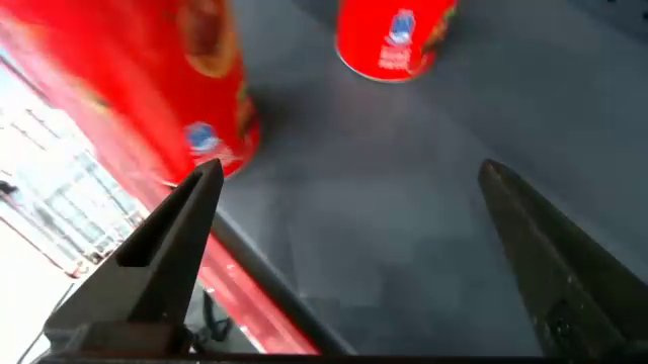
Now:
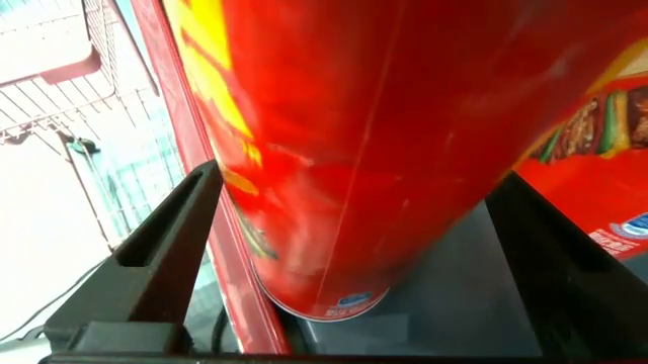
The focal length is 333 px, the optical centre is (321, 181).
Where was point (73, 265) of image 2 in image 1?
[36, 305]
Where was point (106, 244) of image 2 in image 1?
[62, 271]
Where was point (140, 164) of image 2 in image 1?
[67, 186]
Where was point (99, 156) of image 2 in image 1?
[18, 193]
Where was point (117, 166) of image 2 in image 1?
[43, 196]
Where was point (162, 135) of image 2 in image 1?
[80, 151]
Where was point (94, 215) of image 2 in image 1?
[37, 250]
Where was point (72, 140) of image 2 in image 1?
out of view
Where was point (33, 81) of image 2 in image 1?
out of view
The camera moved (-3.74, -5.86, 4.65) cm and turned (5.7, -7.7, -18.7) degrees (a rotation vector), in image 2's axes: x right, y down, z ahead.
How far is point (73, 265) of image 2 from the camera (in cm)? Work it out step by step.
Match in image 1: (36, 305)
Lens distortion: small
Without the rotation = (36, 305) rotated by (-5.7, 7.7, 18.7) degrees = (73, 243)
Shift in y = 243 - 265 = -22 px
Pixels from centre = 243 - 181 = 62 px
Depth = (focal length × move down - pixels from centre × move ahead) / shift = (333 × (-5.86) - 62 × 4.65) / (-22) = (-1951.38 - 288.3) / (-22) = -2239.68 / (-22) = 101.8 cm
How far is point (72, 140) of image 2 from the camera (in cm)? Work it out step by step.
Match in image 1: out of view, so can't triangulate
Estimated depth ≈ 116.0 cm
